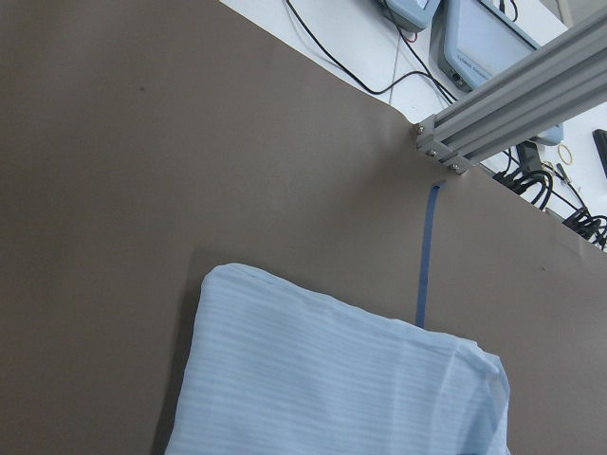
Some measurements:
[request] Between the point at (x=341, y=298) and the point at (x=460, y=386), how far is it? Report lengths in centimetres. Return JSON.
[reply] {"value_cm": 14.1}
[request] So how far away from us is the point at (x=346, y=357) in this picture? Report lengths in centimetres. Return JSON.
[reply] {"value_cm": 33.6}
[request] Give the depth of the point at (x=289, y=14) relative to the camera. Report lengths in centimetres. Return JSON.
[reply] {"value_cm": 56.4}
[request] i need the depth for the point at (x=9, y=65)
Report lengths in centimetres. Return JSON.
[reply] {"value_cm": 26.7}
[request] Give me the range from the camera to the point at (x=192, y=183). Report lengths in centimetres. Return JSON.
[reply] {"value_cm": 30.9}
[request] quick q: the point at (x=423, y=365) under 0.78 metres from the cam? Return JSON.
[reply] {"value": true}
